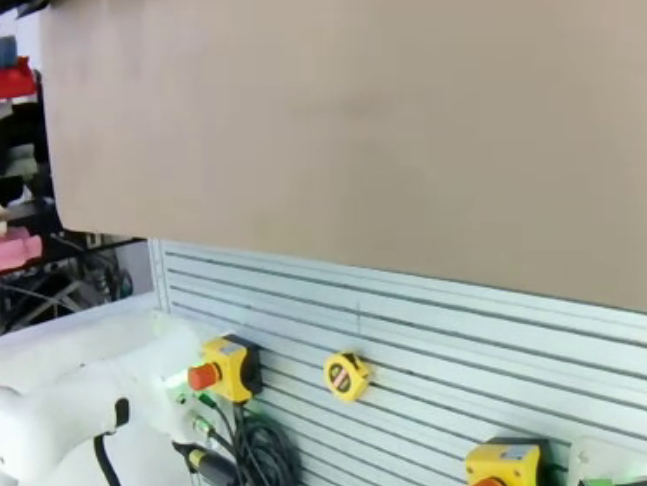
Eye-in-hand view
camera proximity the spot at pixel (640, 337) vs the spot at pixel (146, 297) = spot at pixel (640, 337)
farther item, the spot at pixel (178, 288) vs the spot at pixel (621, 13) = spot at pixel (178, 288)
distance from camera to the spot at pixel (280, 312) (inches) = 34
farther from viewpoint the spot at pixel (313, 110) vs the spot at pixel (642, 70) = spot at pixel (313, 110)
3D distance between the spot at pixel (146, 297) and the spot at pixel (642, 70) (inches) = 88
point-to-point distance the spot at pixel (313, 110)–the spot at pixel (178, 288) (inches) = 24
